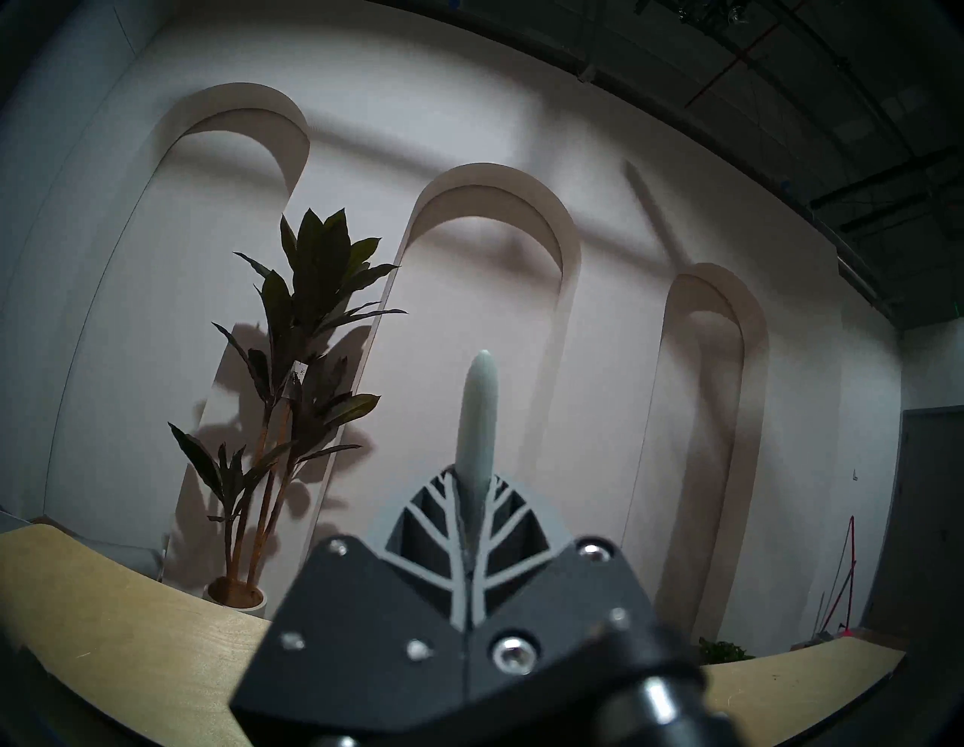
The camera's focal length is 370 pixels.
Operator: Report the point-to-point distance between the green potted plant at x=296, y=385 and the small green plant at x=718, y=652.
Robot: 220 centimeters
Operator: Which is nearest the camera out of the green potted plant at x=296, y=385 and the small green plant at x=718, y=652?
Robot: the green potted plant
